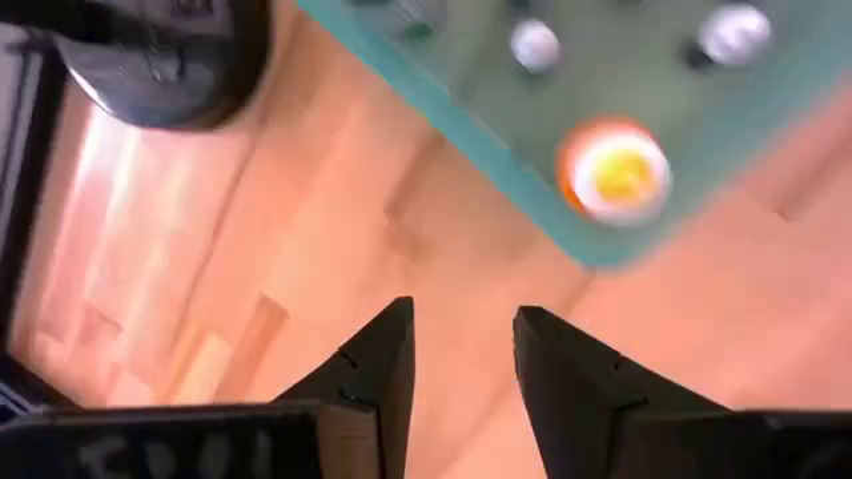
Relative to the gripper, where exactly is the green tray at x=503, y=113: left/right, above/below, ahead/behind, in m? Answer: right 0.028 meters, up 0.042 meters, forward 0.138 meters
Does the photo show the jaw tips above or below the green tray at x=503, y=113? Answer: below
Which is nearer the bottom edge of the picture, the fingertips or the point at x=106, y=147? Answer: the fingertips
